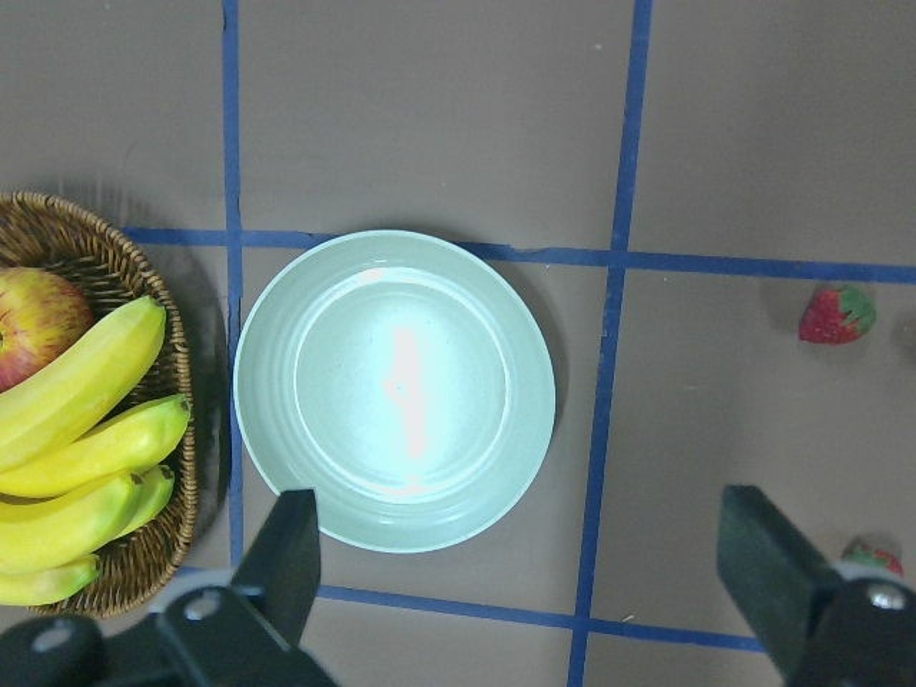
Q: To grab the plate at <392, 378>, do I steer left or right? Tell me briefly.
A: Confirmed: left.
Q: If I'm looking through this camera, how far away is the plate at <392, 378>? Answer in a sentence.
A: The depth is 42 cm.
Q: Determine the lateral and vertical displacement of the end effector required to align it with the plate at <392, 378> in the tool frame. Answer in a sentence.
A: It's 6 cm to the left and 4 cm down.
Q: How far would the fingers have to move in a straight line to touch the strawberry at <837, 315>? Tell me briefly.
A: approx 27 cm
